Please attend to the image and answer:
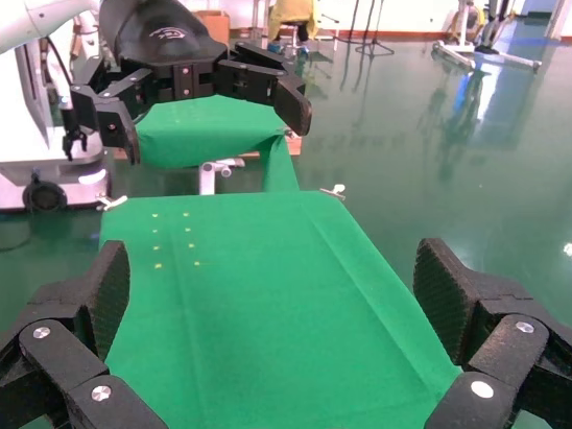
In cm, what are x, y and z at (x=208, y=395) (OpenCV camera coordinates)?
(-11.2, 25.8, 63.5)

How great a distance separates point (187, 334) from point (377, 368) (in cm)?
30.3

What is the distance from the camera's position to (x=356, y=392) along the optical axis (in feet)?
2.168

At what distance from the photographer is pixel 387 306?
822 millimetres

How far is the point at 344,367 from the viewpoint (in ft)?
2.290

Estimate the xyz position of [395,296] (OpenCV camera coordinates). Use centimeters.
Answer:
(19.5, 15.0, 84.1)

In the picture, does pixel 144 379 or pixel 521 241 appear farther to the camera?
pixel 521 241

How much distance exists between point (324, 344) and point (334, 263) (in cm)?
21.4

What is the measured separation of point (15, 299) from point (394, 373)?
4.558 feet

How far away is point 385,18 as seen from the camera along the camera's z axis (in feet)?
18.353

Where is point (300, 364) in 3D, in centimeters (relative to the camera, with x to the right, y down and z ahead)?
(2.0, 23.0, 69.6)

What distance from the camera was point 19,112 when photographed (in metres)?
1.782

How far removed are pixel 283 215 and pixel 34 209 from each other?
1397 millimetres

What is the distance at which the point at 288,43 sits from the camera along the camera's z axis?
483.8 cm

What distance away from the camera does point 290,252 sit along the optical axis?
3.089 feet

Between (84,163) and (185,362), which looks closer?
(185,362)

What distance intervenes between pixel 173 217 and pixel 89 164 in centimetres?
113.0

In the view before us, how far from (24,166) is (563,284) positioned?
2300 mm

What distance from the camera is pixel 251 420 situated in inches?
23.93

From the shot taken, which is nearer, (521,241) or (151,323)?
(151,323)

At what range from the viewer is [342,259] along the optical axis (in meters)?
0.930
